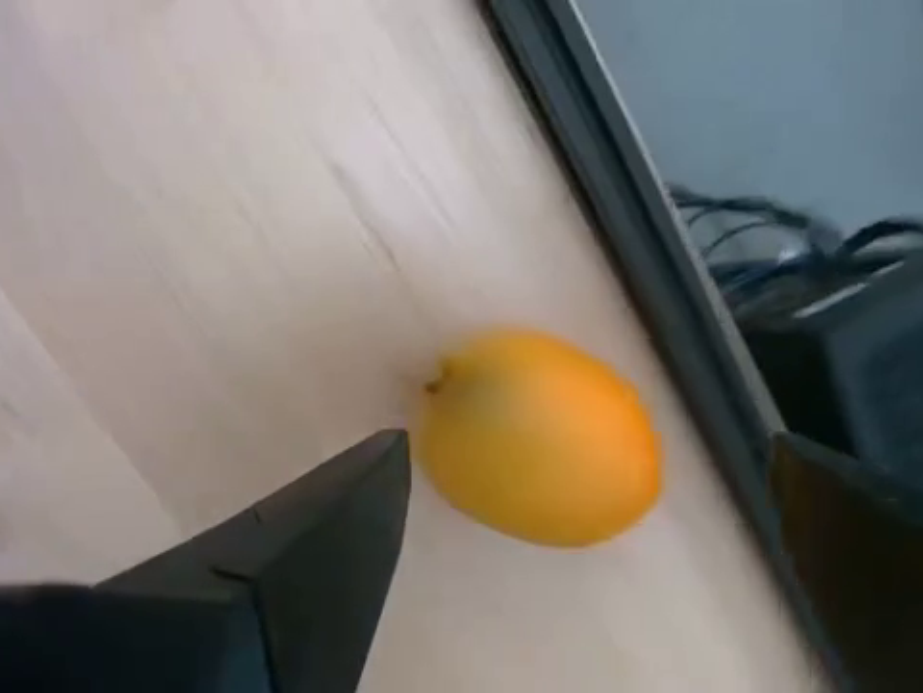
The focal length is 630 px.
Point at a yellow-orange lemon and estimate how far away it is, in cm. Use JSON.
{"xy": [537, 439], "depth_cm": 15.8}
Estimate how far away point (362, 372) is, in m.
0.19
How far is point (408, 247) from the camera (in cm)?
19.3
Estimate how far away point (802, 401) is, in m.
0.22
